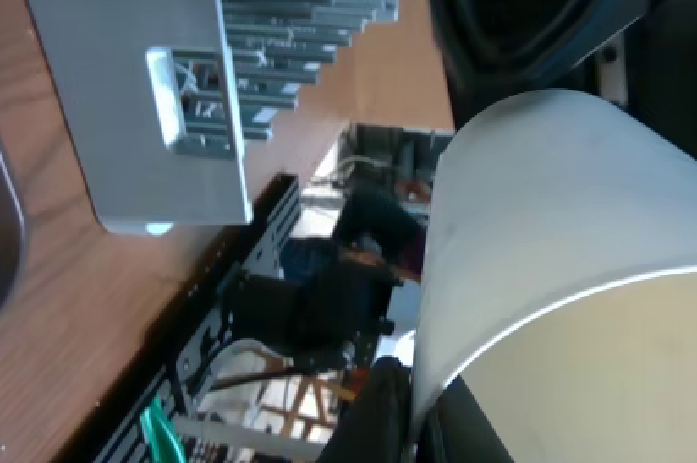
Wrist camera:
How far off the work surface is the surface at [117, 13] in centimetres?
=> about 4.7 cm
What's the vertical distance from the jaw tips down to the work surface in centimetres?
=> about 22.6 cm
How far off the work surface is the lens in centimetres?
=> about 23.6 cm
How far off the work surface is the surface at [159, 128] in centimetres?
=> about 5.6 cm
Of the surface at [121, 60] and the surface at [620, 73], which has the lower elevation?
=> the surface at [121, 60]
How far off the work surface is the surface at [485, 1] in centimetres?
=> about 23.2 cm
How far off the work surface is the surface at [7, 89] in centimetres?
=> about 0.0 cm
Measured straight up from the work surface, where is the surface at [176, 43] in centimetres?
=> about 7.6 cm
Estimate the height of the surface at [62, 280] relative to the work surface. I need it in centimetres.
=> about 0.0 cm
